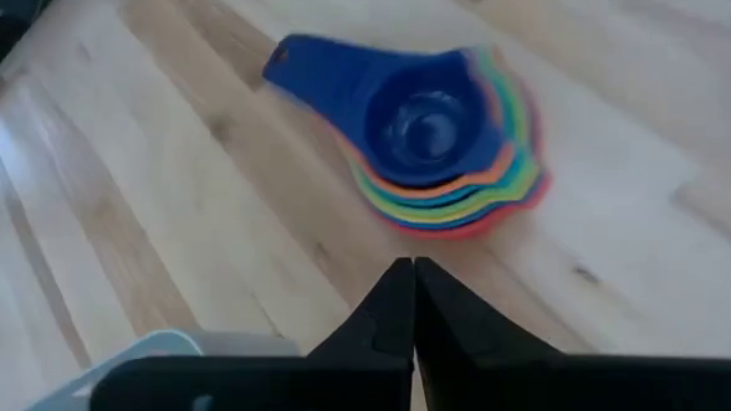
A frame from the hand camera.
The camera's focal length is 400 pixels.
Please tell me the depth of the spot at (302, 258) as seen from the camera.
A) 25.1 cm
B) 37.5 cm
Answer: A
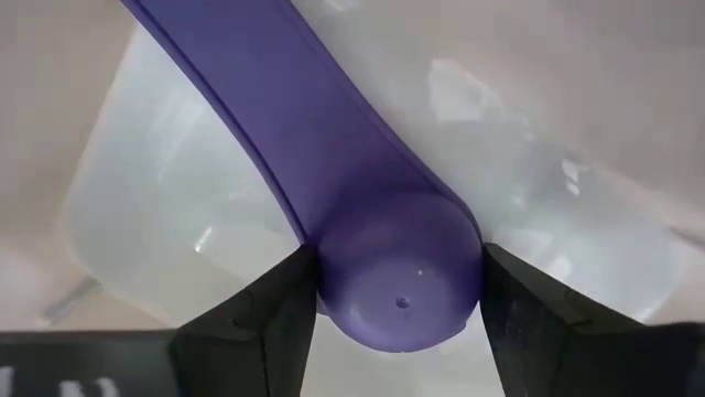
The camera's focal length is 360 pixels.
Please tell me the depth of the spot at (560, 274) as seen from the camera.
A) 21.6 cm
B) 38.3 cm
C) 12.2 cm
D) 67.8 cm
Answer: C
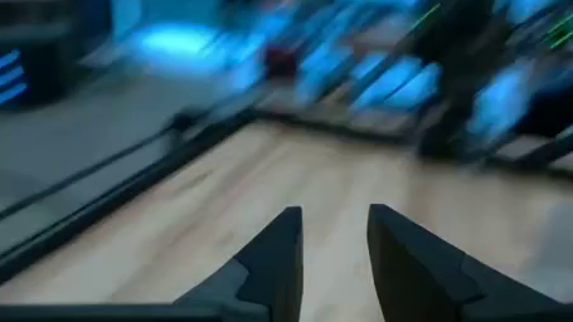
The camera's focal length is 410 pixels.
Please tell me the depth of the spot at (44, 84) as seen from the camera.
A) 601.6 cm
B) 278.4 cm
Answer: B
